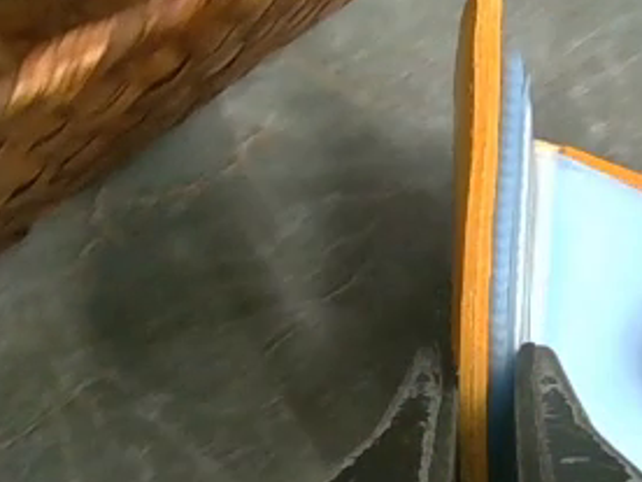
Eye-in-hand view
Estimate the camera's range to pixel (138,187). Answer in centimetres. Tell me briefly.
I'd say 20.2 cm.
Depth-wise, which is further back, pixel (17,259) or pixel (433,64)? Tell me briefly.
pixel (433,64)
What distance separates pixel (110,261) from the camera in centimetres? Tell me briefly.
Pixel (110,261) sits about 19.6 cm away.
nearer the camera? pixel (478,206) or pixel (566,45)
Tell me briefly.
I'd say pixel (478,206).
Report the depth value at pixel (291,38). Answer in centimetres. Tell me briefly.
That's 21.5 cm.
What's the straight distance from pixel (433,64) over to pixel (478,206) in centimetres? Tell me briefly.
11.9 cm
